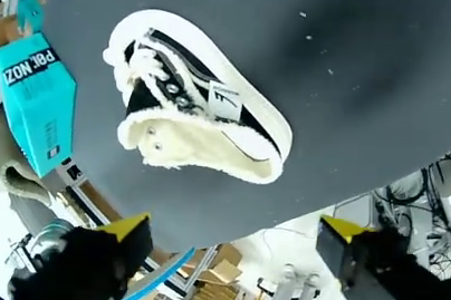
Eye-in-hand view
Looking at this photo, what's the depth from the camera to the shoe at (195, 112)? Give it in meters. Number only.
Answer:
0.194
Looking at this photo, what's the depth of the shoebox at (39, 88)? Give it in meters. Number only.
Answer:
0.362
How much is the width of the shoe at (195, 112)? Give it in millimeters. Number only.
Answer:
137
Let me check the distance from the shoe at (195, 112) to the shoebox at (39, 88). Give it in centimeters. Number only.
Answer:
41.3
